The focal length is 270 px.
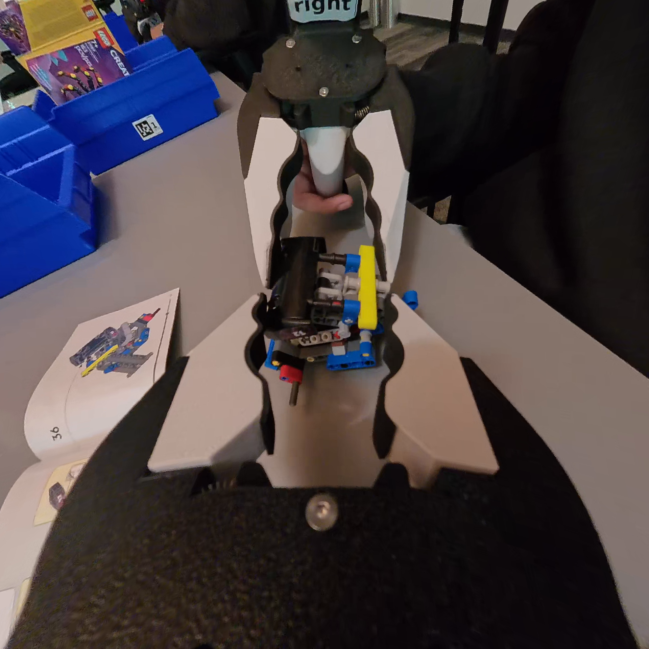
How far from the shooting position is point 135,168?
43.2cm

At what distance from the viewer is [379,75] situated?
0.158 m

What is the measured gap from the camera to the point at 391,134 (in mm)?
156

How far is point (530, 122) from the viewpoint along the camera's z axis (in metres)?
0.248

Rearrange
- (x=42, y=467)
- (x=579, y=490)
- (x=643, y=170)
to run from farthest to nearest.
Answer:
(x=42, y=467) → (x=643, y=170) → (x=579, y=490)

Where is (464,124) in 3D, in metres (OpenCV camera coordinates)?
(0.129, -0.185, 0.251)

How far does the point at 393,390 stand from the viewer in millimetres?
80

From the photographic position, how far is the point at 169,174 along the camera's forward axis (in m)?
0.397

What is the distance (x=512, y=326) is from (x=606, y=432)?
0.231 feet

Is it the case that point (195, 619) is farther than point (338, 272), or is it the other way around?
point (338, 272)

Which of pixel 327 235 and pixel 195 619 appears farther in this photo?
pixel 327 235

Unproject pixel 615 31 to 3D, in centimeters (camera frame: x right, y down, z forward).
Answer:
(17.3, -17.4, 16.2)

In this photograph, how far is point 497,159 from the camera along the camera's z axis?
271mm

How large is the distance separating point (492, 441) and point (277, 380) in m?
0.149

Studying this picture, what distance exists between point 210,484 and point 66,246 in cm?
38.4

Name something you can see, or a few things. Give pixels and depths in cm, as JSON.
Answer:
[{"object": "grey table", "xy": [175, 217], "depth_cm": 33.4}, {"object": "yellow beam", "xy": [367, 288], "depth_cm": 14.3}, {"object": "toy brick model", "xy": [298, 281], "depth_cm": 14.5}]

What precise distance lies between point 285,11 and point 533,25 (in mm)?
701

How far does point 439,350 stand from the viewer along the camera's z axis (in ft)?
0.313
